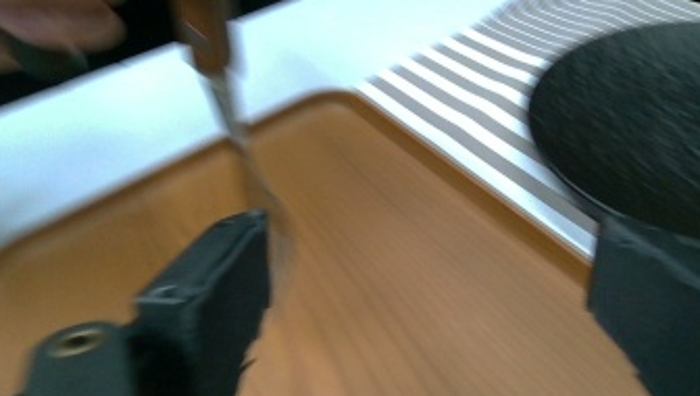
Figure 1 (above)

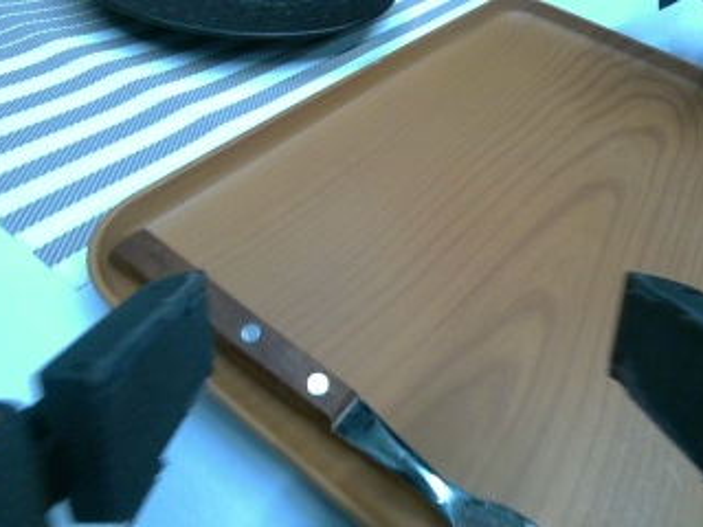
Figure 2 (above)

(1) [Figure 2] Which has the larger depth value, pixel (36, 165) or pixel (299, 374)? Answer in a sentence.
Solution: Pixel (36, 165) is further away.
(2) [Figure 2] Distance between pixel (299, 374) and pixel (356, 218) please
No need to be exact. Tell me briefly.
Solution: approx 8 cm
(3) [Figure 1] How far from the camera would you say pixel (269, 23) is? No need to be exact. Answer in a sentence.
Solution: It's about 49 cm away.
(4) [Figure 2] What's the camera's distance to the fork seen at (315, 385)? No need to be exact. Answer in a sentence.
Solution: I'd say 14 cm.
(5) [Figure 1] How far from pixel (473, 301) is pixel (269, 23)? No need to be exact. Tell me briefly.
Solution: Around 39 cm.
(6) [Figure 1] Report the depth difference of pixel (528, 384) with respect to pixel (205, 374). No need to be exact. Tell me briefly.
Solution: Around 11 cm deeper.
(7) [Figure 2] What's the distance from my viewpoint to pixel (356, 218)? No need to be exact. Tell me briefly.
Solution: Looks like 20 cm.
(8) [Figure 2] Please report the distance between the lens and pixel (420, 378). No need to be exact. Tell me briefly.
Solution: Close to 16 cm.
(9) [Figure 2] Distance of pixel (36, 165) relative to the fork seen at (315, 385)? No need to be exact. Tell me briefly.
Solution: Around 16 cm, point to point.
